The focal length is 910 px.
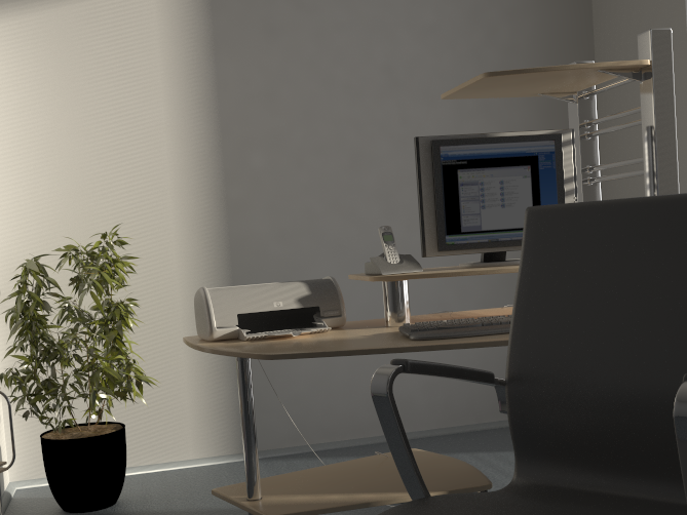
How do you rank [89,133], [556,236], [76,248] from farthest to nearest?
[89,133]
[76,248]
[556,236]

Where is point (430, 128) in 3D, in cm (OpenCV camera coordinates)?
(43, -63, 451)

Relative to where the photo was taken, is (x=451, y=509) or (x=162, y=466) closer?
(x=451, y=509)

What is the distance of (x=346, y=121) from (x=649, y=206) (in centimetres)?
284

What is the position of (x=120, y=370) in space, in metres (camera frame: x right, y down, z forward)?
(-0.93, 0.47, 3.80)

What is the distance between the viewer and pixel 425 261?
450cm

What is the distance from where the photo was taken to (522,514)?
144cm

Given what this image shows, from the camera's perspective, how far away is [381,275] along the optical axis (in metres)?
2.77

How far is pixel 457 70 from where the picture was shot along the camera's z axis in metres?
4.54

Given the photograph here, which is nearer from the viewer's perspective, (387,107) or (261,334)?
(261,334)

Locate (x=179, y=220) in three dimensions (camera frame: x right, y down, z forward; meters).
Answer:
(-0.76, -0.17, 4.24)

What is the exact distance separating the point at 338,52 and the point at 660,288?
3.03 metres

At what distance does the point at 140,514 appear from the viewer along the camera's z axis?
138 inches

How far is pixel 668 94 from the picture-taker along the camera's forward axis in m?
2.71

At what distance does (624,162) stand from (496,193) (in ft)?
1.46

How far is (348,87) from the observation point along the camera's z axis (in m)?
4.42

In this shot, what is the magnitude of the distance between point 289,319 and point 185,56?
1900mm

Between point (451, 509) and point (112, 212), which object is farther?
point (112, 212)

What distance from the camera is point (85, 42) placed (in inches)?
163

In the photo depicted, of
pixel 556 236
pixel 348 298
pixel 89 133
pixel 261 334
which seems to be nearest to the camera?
pixel 556 236

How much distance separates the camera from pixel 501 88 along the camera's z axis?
2962mm

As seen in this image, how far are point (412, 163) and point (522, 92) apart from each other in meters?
1.44

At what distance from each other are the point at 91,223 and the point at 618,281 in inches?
117
